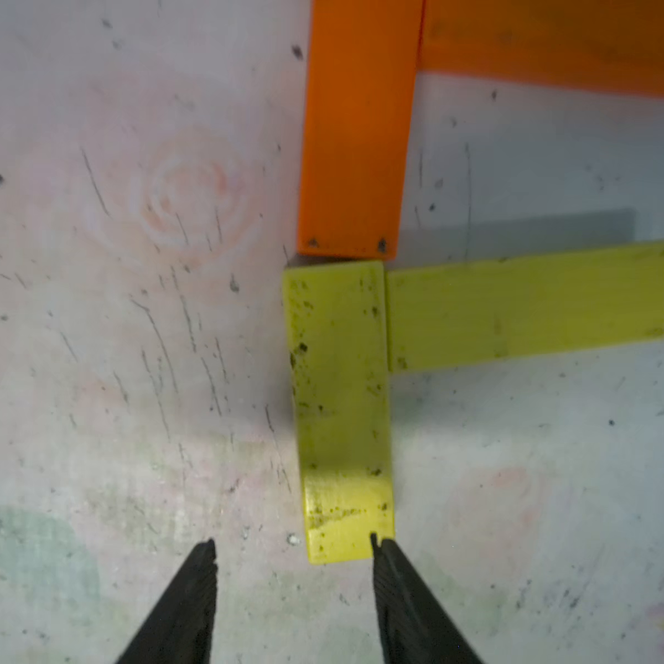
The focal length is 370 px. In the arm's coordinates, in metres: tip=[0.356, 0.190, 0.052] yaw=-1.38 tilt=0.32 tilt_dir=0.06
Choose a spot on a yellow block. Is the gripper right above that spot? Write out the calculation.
Yellow block: at (334, 296)
Going straight down, the gripper lands at: (283, 480)
Offset right in the image ≈ 0.014 m
Offset up in the image ≈ 0.060 m
Image right, in the arm's axes = (cos(yaw), sin(yaw)) = (cos(-1.38), sin(-1.38)) = (0.190, -0.982)
Image up, in the arm's axes = (-sin(yaw), cos(yaw)) = (0.982, 0.190)
Move = offset right × image right + offset up × image up = 0.014 × (0.190, -0.982) + 0.060 × (0.982, 0.190) = (0.062, -0.002) m
Target = tip + move = (0.356, 0.190) + (0.062, -0.002) = (0.418, 0.188) m
Length of the move = √(0.062² + (-0.002)²) = 0.062 m
Lined up (within 0.02 m)? 0.062 ≥ 0.02, so no
